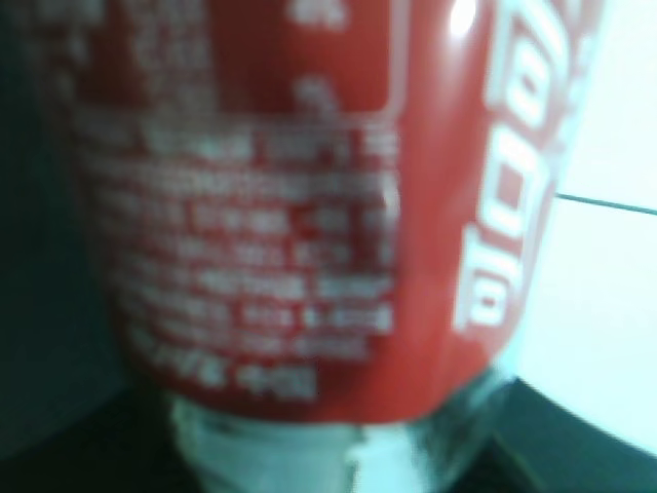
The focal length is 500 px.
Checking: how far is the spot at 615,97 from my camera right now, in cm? 39.2 cm.
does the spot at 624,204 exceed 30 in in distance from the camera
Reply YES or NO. NO.
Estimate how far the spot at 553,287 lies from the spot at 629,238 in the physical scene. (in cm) 6.9 cm.
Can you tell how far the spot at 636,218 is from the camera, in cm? 39.7 cm.
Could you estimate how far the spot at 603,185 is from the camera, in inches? 15.8 in.
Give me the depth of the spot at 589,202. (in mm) 408 mm.
